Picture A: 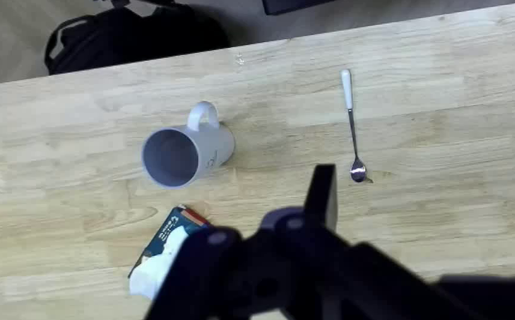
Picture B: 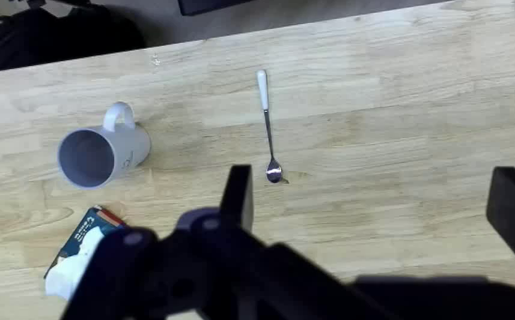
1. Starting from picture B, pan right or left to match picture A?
left
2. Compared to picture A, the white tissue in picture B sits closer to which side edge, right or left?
left
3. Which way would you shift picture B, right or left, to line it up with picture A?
right
